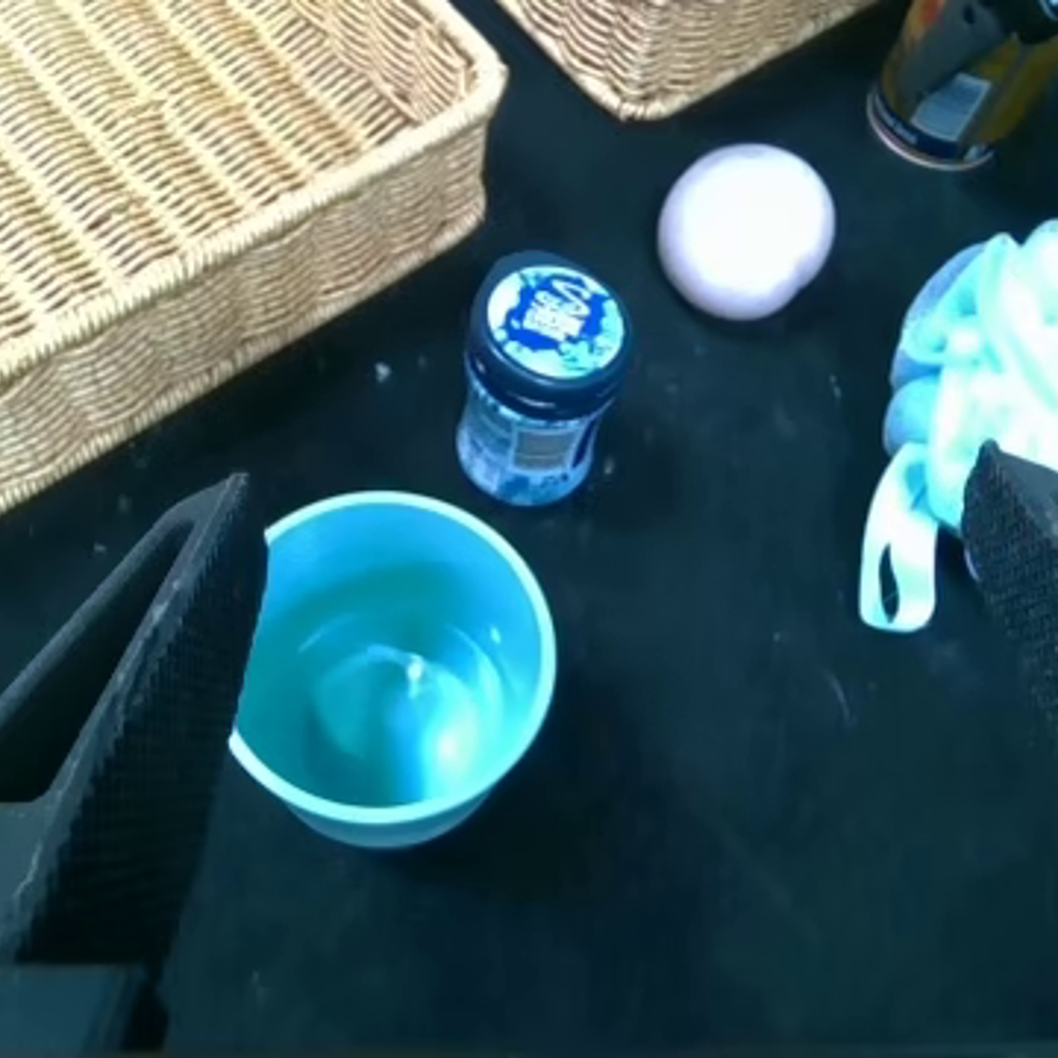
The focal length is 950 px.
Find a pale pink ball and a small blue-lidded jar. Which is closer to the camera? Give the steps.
Pale pink ball: at (747, 227), depth: about 35.5 cm
Small blue-lidded jar: at (542, 374), depth: about 27.2 cm
Comparison: 27.2 < 35.5
Answer: small blue-lidded jar
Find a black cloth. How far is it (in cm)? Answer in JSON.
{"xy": [733, 853], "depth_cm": 29.7}
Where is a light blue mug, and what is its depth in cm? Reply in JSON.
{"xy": [392, 662], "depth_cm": 30.1}
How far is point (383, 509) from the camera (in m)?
0.232
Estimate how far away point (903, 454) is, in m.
0.324
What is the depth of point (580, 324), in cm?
28.0
